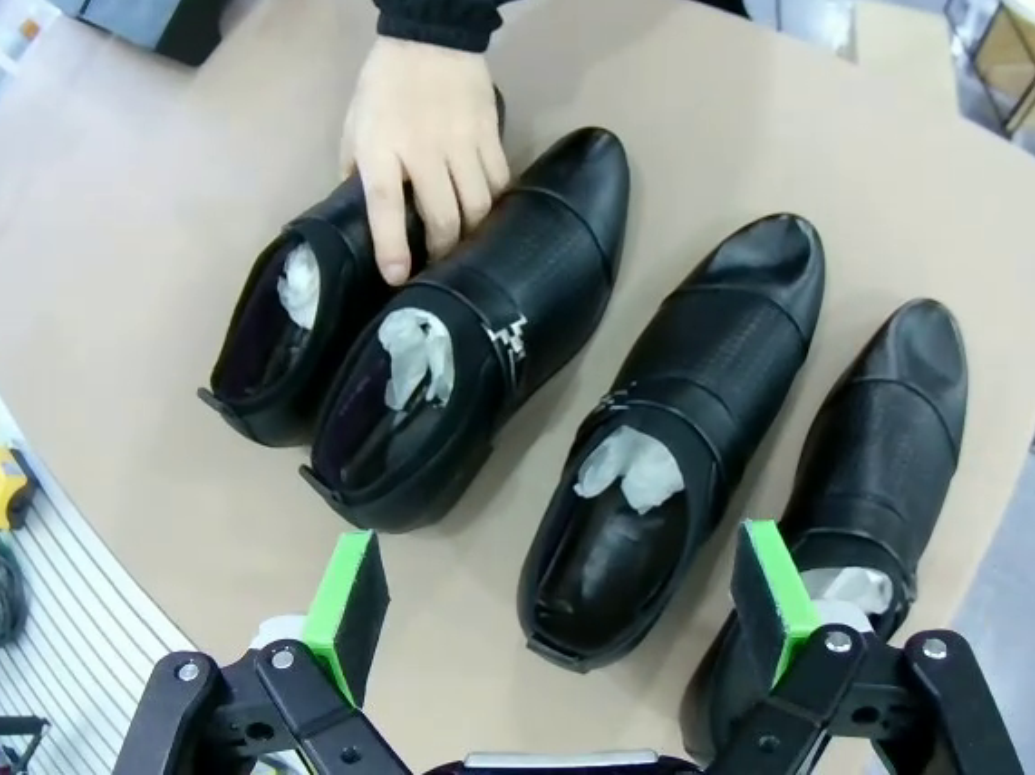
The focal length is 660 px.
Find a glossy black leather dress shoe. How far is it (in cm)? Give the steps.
Pixel: (704, 381)
Edges: (603, 400), (742, 474)
Size in the image = √((742 − 603)² + (474 − 400)²) = 157 px
True size ≈ 7.3 cm
Distance = focal length × true size / size in the image = 660 × 7.3 / 157 = 30.7 cm
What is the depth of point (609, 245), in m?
0.378
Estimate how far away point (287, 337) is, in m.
0.350
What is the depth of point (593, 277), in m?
0.371
